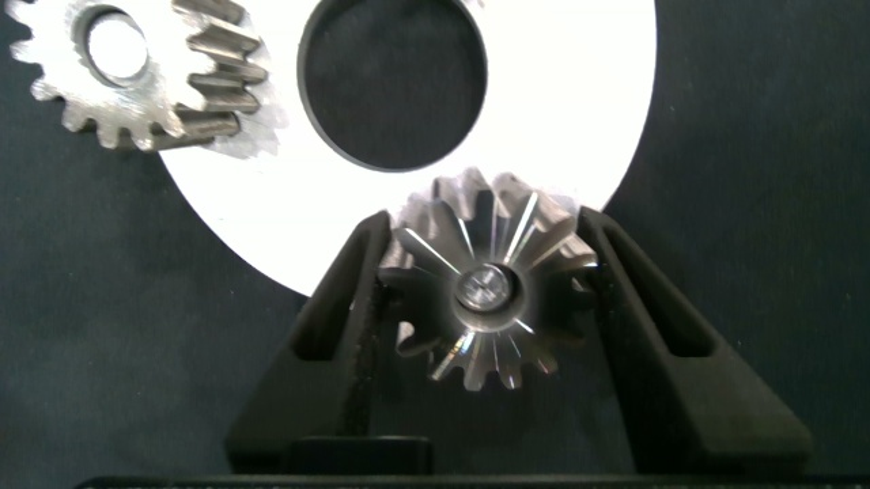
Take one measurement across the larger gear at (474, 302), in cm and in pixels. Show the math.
True size ≈ 4.9 cm
Edge pixels: (432, 378), (538, 191)
Size in pixels = √((538 − 432)² + (378 − 191)²) = 215 px
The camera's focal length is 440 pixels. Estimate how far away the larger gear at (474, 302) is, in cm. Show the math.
Distance = focal length × true size / size in pixels = 440 × 4.9 / 215 = 10.0 cm
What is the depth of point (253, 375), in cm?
15.0
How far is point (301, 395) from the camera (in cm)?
7.0
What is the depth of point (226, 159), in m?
0.122
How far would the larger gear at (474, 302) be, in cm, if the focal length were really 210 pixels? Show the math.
Distance = focal length × true size / size in pixels = 210 × 4.9 / 215 = 4.8 cm
